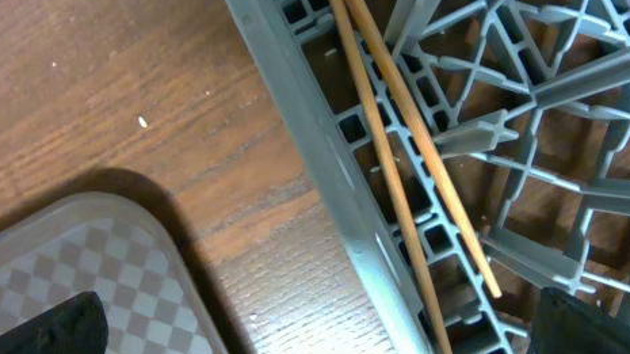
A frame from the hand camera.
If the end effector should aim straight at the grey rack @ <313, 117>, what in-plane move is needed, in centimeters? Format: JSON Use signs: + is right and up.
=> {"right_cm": 0.1, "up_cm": 2.8}
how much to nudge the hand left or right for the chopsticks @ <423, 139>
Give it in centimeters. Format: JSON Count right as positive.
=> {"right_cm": 5.2}
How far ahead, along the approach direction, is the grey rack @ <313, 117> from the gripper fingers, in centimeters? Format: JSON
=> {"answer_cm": 6.1}
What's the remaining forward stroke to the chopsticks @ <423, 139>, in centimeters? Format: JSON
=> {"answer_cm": 11.8}
